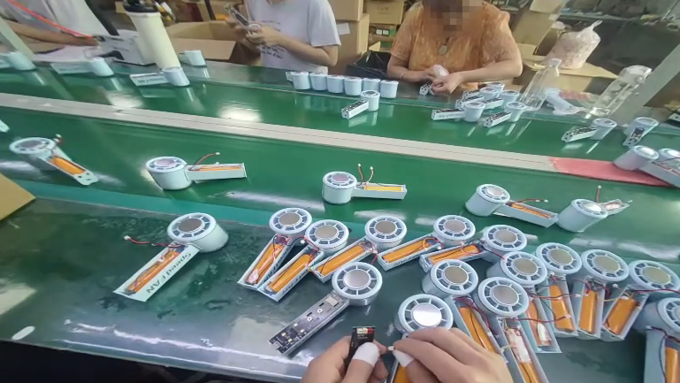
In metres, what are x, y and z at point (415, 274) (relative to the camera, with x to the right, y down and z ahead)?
(0.113, 0.165, 0.394)

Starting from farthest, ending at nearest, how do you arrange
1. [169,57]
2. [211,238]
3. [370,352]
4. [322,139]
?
[169,57], [322,139], [211,238], [370,352]

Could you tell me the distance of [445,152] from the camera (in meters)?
0.708

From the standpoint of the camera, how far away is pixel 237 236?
45.3cm

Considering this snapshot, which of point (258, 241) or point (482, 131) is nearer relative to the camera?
point (258, 241)

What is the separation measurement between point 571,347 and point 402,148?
628 millimetres

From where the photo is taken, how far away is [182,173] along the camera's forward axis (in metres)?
0.554

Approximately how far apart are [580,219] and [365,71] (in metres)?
1.503

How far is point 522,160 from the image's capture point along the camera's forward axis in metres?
0.661

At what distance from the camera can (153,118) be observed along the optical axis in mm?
844

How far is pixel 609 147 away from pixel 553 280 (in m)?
0.831

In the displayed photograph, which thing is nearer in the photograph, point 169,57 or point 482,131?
point 482,131

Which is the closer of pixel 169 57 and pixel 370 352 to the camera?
pixel 370 352

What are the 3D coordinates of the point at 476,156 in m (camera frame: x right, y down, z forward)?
(0.341, -0.116, 0.681)

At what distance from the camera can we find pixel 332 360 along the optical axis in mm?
231

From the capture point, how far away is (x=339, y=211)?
0.550m

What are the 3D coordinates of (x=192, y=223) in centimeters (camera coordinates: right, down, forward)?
(-19.7, 6.0, 40.0)

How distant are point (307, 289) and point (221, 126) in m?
0.655

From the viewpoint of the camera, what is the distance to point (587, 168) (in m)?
0.635

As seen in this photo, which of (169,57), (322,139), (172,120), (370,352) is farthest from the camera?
(169,57)

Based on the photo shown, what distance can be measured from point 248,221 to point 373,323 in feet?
0.949

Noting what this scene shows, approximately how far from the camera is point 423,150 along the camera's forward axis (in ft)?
2.396

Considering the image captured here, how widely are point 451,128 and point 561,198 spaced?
42.9 cm
